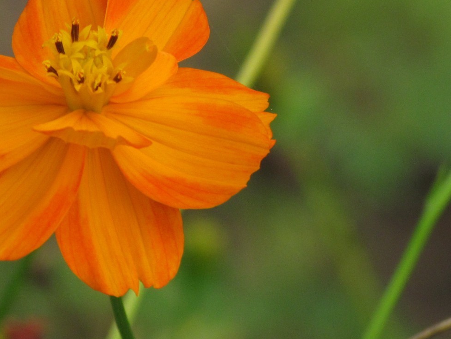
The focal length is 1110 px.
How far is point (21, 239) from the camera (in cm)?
14.9
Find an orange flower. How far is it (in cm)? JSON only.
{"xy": [83, 129], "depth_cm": 15.4}
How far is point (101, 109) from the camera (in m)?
0.167
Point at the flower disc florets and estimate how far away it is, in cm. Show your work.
Pixel: (94, 64)
Endpoints: (43, 65), (153, 61)
Span in pixels = √((153 − 43)² + (65 − 61)²) = 110 px
Physical span ≈ 1.6 cm
Distance from the camera = focal length × physical span ÷ span in pixels = 1110 × 1.6 ÷ 110 = 16.1 cm
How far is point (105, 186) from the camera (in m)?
0.158
